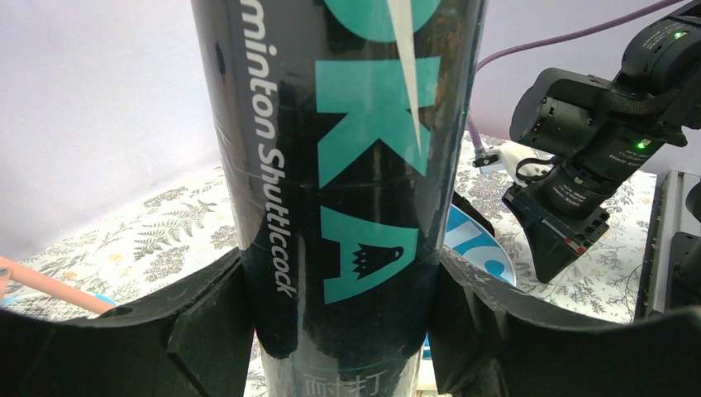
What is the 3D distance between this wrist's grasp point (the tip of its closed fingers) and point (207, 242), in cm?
43.6

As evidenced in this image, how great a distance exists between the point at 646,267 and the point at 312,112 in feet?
1.810

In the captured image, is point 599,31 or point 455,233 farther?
point 599,31

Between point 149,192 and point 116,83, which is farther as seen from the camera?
point 149,192

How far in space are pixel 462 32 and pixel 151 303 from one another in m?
0.088

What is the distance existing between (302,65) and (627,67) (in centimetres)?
36.4

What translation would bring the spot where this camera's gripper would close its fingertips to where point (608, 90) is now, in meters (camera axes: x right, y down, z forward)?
(0.217, -0.112, 0.145)

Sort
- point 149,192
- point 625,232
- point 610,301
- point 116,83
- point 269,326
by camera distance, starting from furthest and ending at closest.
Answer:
point 149,192
point 116,83
point 625,232
point 610,301
point 269,326

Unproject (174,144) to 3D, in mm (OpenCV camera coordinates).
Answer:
(-330, -108, 655)

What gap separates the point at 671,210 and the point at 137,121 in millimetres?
863

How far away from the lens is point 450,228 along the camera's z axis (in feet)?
1.633

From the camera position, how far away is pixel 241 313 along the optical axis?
0.347 ft

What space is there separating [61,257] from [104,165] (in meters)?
0.156

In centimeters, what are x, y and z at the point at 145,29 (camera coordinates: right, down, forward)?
(-33.0, -27.6, 56.1)

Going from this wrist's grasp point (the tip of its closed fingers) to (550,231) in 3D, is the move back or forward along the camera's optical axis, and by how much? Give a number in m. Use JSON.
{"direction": "forward", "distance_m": 0.231}

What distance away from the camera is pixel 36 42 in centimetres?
46.7

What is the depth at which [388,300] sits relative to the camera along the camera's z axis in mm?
94

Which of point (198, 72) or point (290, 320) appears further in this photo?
point (198, 72)

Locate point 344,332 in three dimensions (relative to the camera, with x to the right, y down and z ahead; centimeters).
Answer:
(-0.2, 3.6, 9.7)

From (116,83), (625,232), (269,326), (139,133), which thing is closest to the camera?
(269,326)

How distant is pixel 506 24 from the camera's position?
69.3 cm

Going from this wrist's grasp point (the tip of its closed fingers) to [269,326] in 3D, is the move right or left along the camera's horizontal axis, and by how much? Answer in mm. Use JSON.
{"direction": "left", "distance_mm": 22}

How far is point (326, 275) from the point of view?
0.086 metres

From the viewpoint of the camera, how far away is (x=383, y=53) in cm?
6.2

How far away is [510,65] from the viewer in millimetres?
722

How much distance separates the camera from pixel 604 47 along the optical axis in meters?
0.616

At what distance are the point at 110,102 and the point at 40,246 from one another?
0.244 metres
